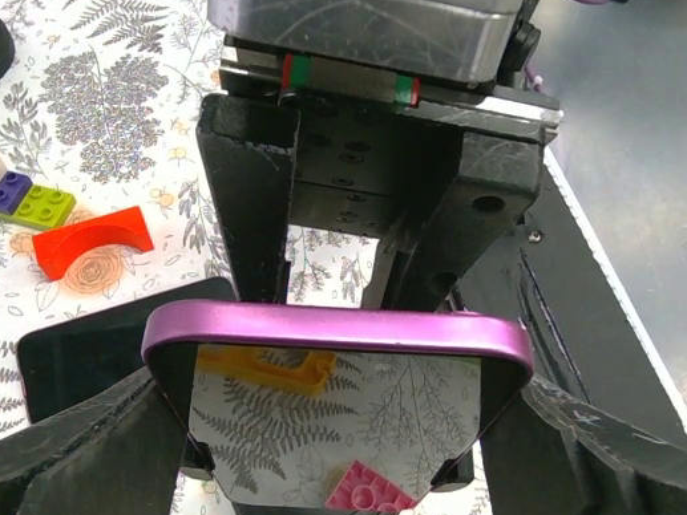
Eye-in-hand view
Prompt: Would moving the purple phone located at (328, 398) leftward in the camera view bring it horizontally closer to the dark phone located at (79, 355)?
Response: Yes.

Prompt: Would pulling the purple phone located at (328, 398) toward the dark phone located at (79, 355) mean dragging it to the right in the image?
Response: No.

